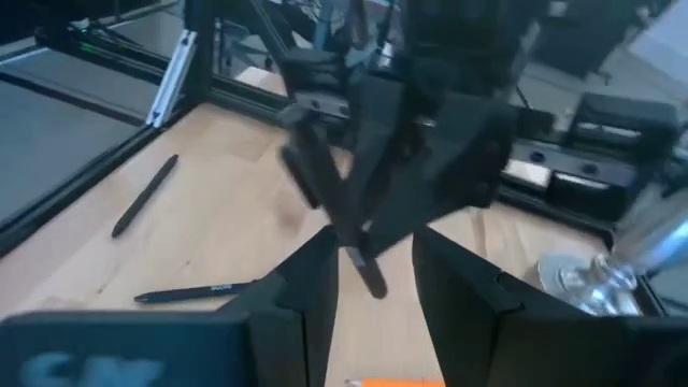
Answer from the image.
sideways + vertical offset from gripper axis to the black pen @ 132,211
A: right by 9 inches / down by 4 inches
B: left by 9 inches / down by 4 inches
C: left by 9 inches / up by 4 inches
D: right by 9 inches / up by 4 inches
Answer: B
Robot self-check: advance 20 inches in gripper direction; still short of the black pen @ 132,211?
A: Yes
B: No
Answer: B
